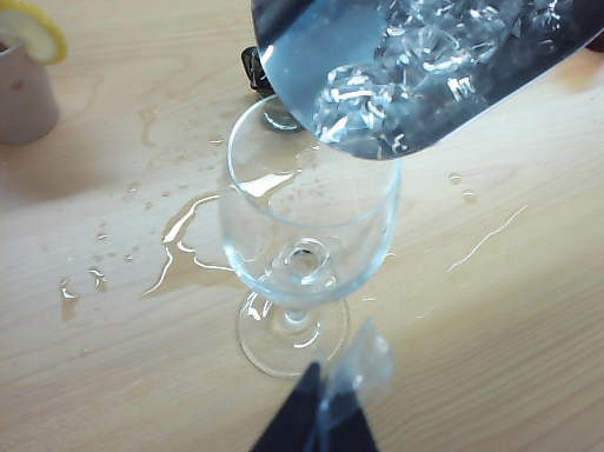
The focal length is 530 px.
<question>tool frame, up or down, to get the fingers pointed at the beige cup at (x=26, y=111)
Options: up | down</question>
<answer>down</answer>
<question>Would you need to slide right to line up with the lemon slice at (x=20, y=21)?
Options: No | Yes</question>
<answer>No</answer>
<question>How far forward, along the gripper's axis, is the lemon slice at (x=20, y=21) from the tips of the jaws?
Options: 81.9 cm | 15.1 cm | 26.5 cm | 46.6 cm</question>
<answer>26.5 cm</answer>
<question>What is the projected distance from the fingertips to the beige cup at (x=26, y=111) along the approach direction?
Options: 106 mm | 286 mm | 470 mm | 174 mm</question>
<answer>286 mm</answer>
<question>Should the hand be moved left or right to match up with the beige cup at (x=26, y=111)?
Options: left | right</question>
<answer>left</answer>
